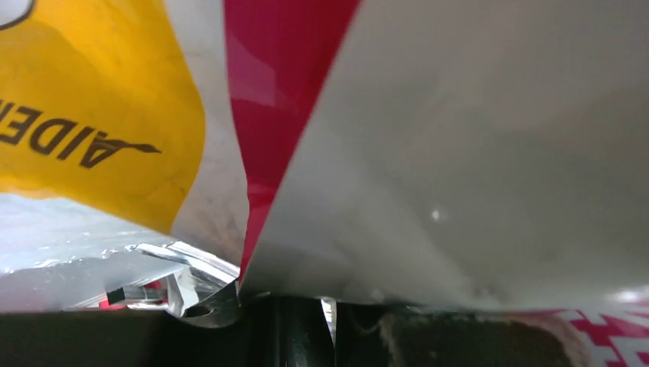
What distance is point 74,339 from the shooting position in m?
0.031

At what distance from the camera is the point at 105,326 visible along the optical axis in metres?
0.031

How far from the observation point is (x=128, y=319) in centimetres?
3.2

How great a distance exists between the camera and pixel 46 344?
3.0 centimetres

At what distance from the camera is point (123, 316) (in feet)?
0.106

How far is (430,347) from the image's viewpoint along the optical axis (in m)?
0.031

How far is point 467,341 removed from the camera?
0.103 feet

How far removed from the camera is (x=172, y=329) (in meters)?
0.033

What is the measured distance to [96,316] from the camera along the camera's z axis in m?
0.032
